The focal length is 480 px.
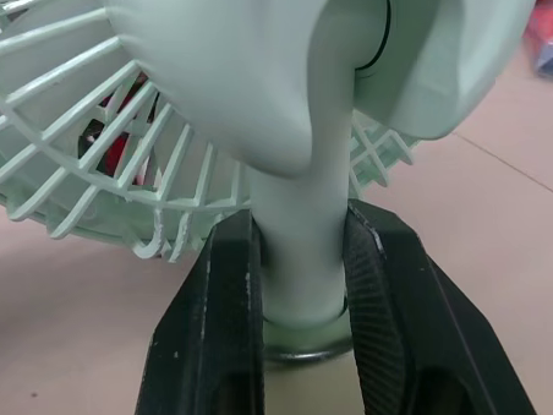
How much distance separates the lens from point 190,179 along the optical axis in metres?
0.09

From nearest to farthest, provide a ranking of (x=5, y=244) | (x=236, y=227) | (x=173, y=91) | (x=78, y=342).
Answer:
(x=173, y=91) < (x=236, y=227) < (x=78, y=342) < (x=5, y=244)

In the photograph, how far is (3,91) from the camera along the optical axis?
0.07 m

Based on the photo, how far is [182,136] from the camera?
88 mm

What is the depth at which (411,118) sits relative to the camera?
2.73 inches

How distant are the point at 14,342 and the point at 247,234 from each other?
24.3cm

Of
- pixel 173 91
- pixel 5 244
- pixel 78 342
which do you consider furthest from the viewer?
pixel 5 244

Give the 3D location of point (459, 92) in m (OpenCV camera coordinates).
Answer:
(0.024, -0.015, 0.063)

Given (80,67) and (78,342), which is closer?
(80,67)

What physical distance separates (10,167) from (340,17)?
2.10 inches

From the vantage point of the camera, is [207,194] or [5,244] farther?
[5,244]

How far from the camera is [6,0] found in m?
0.07

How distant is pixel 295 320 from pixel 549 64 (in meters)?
0.39

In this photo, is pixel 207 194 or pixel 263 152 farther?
pixel 207 194

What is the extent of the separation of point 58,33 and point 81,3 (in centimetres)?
1.0

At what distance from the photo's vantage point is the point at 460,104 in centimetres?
6.4

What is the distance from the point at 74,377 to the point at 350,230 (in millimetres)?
208

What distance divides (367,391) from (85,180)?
57 mm

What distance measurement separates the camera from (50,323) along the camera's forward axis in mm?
271

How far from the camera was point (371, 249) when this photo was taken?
7.4cm

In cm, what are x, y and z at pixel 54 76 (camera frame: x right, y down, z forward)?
(-3.2, -1.9, 6.7)

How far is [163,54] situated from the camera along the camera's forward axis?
0.187 feet

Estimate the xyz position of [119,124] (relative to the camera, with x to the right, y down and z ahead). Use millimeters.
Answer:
(-26, -13, 77)
